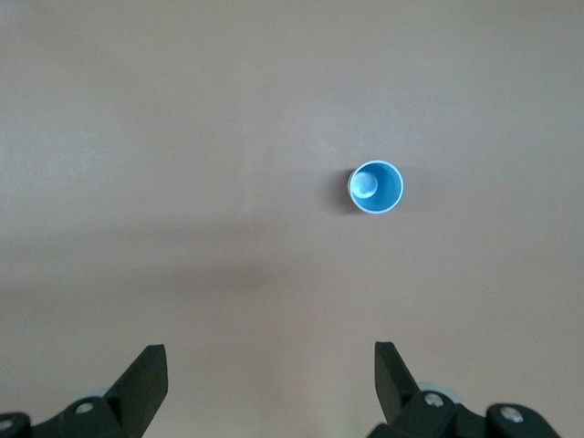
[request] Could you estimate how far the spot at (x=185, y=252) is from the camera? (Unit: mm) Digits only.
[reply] 653
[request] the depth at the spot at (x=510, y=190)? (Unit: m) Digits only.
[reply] 0.625
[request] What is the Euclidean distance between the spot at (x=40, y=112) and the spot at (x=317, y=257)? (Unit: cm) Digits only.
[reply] 56.1
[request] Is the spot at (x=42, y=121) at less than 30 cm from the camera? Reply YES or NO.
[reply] NO.
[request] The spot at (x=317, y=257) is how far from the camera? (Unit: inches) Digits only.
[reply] 25.6
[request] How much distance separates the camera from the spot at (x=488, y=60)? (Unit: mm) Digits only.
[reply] 597
